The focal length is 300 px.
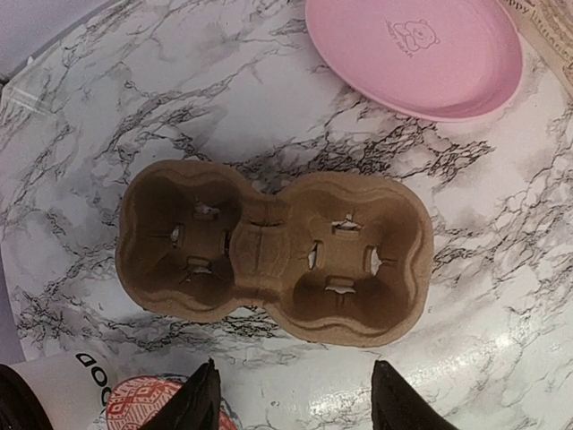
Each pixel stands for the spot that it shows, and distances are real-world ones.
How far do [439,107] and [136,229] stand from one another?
0.819 feet

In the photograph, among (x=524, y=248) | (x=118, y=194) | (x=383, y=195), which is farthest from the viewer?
(x=118, y=194)

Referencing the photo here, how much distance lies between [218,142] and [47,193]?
0.687 feet

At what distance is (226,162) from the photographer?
0.233 m

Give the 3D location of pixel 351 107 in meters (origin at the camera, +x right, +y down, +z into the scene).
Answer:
(0.047, -0.091, 0.226)

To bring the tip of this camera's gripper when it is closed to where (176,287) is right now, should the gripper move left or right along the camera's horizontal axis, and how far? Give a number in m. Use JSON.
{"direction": "left", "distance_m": 0.081}

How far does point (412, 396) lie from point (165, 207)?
0.202 metres

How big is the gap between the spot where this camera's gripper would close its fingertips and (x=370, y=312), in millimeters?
108

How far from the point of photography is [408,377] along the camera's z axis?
20.6 cm

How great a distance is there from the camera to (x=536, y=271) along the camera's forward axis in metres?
0.200

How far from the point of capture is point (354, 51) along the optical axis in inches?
8.78

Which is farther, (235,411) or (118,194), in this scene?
(118,194)

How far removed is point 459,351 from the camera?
0.203 meters

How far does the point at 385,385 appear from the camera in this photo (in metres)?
0.076

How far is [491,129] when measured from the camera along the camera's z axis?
0.213 metres

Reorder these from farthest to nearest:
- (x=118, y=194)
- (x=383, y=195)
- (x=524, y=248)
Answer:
(x=118, y=194)
(x=524, y=248)
(x=383, y=195)

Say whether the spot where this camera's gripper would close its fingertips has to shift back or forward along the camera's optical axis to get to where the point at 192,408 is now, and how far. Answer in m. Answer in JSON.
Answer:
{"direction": "back", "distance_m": 0.026}

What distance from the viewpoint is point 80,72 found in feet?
0.859

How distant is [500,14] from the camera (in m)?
0.196

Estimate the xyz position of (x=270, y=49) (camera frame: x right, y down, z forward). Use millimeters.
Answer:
(-19, -151, 237)

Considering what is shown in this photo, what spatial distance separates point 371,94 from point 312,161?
67mm

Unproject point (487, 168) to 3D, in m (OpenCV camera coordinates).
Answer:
(0.161, -0.043, 0.211)

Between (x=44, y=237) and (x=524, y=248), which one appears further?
(x=44, y=237)

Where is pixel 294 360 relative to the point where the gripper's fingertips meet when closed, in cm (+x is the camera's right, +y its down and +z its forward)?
(0.1, 5.4, 12.4)

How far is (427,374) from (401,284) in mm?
95

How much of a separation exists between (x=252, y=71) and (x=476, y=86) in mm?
197

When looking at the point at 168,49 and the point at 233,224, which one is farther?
the point at 168,49
